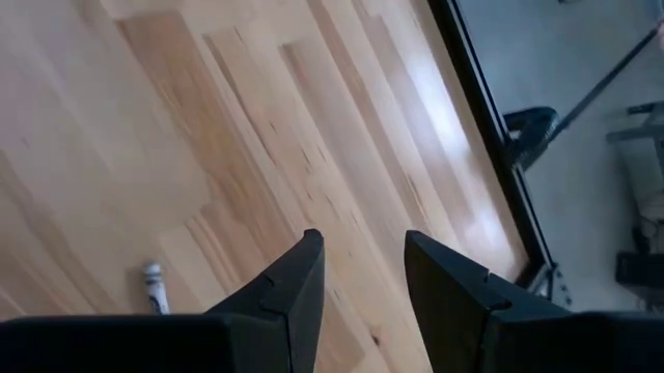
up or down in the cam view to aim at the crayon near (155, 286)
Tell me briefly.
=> Move down in the image.
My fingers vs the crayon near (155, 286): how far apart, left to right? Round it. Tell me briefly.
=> 12 cm to the left to line up with the crayon near (155, 286).
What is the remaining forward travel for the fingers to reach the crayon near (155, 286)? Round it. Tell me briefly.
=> Roughly 6 cm ahead of the tips.
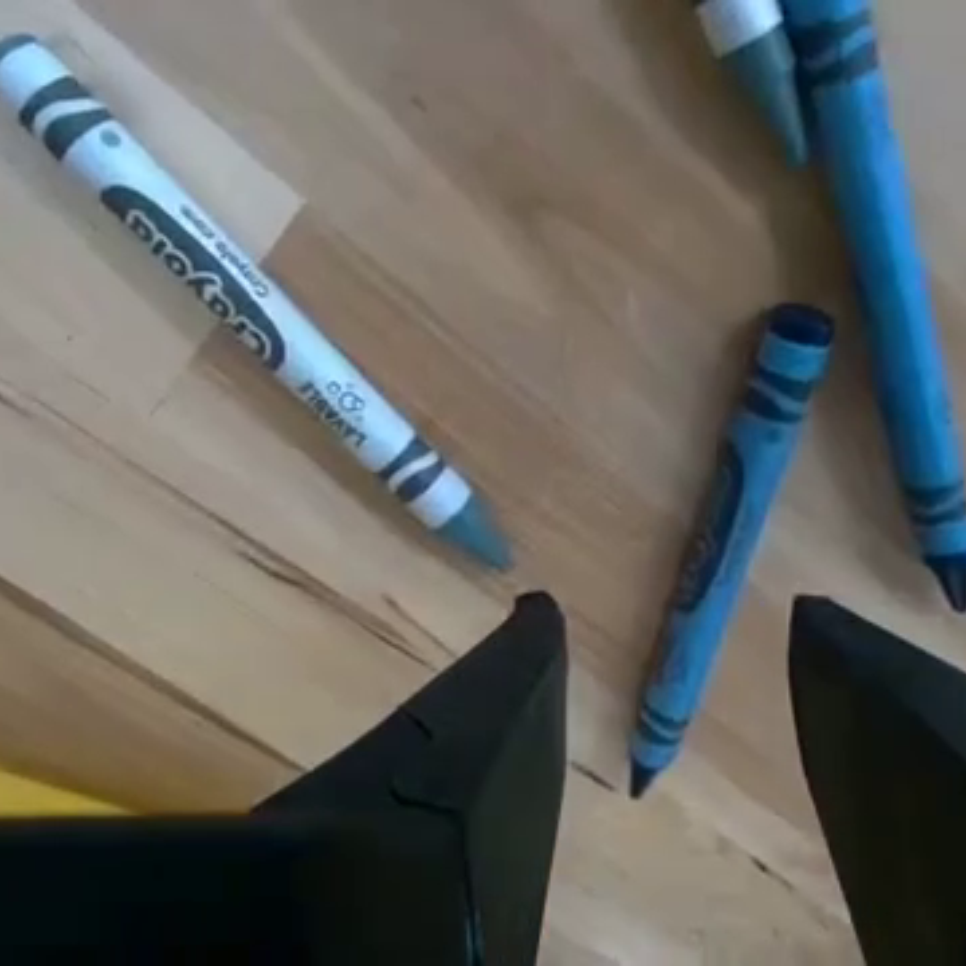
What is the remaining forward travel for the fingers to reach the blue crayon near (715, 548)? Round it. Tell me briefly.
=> Roughly 2 cm ahead of the tips.
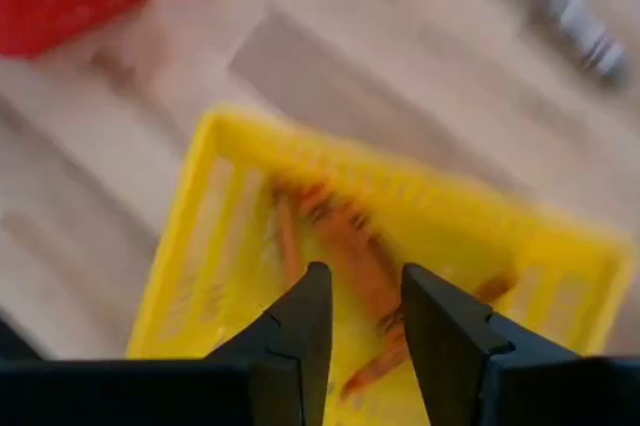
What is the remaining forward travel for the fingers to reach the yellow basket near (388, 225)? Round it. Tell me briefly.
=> Roughly 8 cm ahead of the tips.
